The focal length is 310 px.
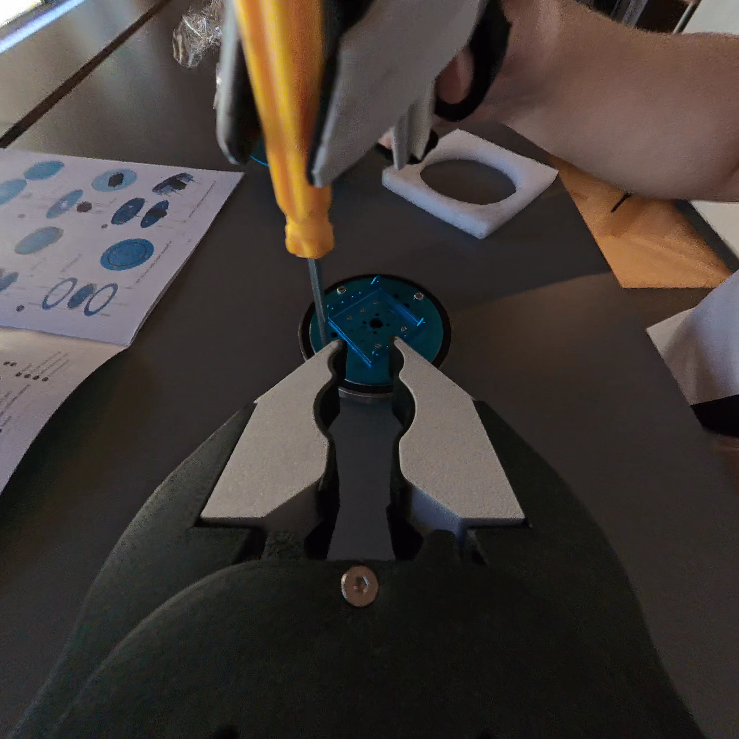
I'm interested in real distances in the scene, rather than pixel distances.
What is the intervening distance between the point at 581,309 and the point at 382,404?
160mm

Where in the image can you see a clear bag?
[196, 32]

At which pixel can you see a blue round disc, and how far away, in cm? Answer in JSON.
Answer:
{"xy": [423, 331], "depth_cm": 18.5}

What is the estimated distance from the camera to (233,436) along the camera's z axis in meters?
0.083

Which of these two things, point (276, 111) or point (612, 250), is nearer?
point (276, 111)

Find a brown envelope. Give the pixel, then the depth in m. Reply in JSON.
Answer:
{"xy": [647, 244], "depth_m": 1.997}

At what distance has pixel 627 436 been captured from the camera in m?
0.174

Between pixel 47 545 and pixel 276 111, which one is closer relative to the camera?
pixel 276 111

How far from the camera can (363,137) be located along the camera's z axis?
0.078 meters

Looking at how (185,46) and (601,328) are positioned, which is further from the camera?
(185,46)

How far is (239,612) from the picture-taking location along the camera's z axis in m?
0.047

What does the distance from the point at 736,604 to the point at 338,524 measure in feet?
0.586

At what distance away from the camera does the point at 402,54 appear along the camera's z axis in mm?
73

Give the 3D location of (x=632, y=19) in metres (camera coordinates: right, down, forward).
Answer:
(3.002, -3.996, 3.543)

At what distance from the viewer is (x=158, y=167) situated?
316 millimetres

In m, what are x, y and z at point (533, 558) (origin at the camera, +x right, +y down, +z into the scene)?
(0.030, 0.035, 0.057)

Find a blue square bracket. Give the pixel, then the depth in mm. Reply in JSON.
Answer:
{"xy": [372, 320], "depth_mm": 190}

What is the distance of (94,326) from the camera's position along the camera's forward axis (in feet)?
0.699

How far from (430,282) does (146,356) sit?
20.3 centimetres

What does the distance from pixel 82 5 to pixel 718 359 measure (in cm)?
111.8

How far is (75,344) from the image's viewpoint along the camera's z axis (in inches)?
8.04

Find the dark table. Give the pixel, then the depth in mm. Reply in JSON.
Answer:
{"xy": [520, 380], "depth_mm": 192}
